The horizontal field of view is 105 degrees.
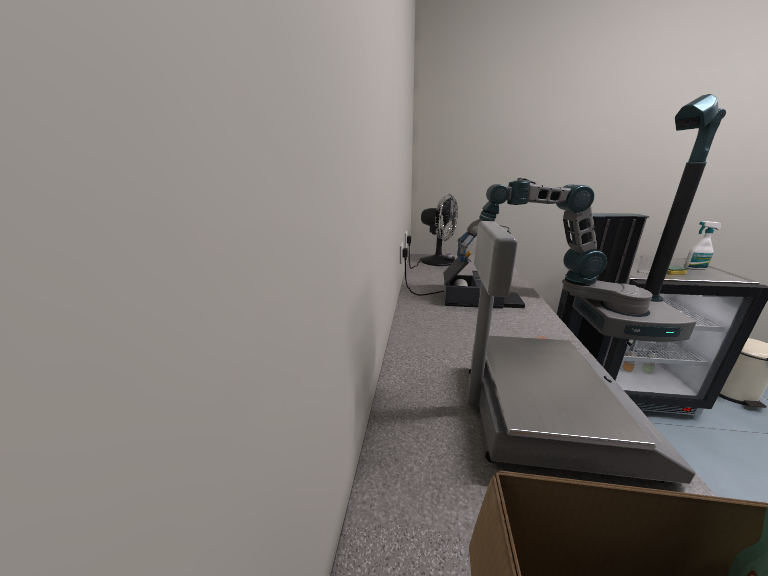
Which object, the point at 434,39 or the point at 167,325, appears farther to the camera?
the point at 434,39

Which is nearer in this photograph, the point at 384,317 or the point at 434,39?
the point at 384,317

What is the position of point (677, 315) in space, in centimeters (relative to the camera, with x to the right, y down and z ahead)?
(109.4, 10.2, 109.3)

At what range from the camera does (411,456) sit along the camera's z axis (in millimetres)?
574

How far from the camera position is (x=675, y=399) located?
171.9 cm

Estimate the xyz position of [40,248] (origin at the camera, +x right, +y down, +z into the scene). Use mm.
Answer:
(-104, -12, 89)

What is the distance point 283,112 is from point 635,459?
716 millimetres

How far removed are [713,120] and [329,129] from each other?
1.378 meters

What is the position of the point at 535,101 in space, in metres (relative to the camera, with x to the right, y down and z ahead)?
(0.898, -1.105, 1.738)

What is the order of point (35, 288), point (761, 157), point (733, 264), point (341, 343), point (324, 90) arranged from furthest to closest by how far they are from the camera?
point (733, 264), point (761, 157), point (341, 343), point (324, 90), point (35, 288)

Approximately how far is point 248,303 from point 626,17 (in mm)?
2405

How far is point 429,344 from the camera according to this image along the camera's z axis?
94.3 cm

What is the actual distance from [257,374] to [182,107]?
0.537 ft

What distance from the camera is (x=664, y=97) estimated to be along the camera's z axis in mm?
1647

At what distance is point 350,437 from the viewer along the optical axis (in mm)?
505

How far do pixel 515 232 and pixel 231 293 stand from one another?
2136 mm

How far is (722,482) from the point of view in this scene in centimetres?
142.6

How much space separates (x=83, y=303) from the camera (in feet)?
0.332

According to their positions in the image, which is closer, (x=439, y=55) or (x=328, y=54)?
(x=328, y=54)

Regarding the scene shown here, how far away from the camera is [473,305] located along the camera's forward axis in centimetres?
118.7

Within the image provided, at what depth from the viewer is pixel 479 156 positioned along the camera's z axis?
1886 mm

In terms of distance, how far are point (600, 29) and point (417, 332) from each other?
195.5cm

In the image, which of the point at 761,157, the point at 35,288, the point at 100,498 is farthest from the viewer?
the point at 761,157
